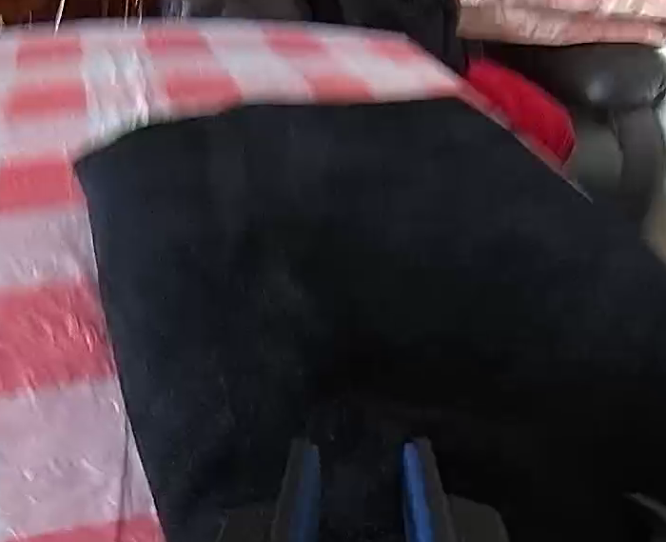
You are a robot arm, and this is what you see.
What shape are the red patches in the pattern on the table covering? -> Roughly square or rectangular
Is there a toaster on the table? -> No, there isn't.
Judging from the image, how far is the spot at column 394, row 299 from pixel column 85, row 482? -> 113mm.
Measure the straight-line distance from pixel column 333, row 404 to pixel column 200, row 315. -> 48mm.
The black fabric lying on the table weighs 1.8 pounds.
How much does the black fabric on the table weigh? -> The black fabric weighs 1.8 pounds.
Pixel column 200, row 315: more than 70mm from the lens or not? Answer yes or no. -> Yes.
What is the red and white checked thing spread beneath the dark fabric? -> It is a tablecloth.
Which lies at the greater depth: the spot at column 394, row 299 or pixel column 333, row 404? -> The spot at column 394, row 299.
